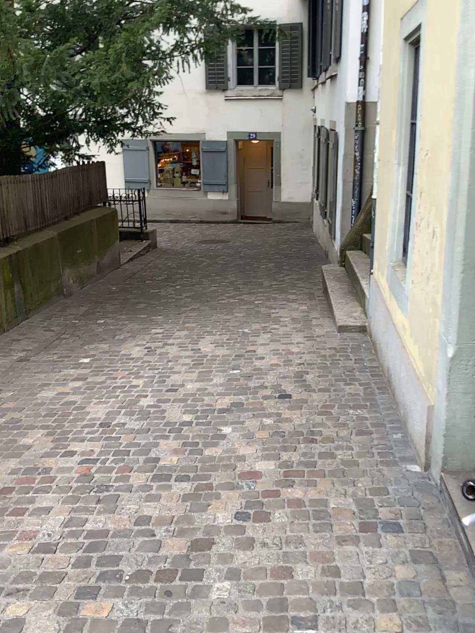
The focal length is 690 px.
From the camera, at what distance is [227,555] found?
2722 millimetres

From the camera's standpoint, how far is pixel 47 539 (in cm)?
291

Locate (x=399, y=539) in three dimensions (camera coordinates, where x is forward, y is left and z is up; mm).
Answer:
(2751, -654, -900)

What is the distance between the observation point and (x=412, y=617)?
228cm

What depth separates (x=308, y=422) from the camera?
4.03 m

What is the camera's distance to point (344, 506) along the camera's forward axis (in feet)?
9.96

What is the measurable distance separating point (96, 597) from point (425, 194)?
7.77 ft

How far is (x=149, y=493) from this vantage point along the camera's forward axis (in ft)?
10.8

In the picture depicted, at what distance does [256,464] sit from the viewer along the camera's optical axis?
3.53m

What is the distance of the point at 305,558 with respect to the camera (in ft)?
8.73

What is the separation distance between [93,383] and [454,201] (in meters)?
3.05

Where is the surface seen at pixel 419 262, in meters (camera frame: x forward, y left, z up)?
(3.57, -0.94, 0.28)

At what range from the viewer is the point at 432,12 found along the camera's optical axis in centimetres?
316

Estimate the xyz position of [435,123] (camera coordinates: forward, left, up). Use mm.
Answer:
(3236, -929, 908)

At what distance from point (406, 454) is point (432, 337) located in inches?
25.1
